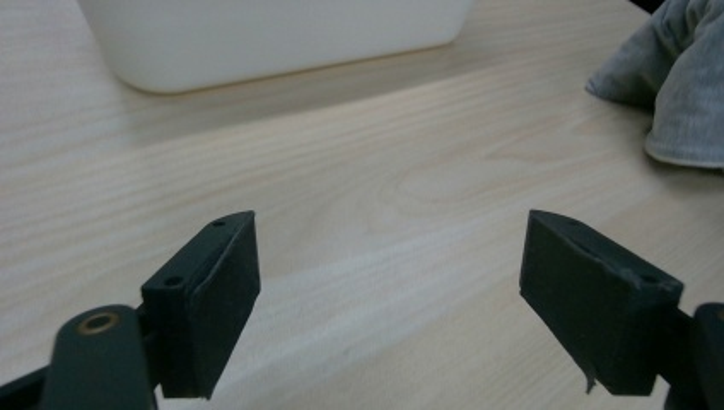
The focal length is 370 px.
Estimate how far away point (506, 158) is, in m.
0.243
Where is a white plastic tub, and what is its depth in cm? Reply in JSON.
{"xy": [180, 45], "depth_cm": 19.2}
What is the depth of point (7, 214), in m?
0.163
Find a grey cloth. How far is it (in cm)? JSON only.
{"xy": [661, 74], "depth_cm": 26.9}
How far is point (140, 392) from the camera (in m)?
0.049
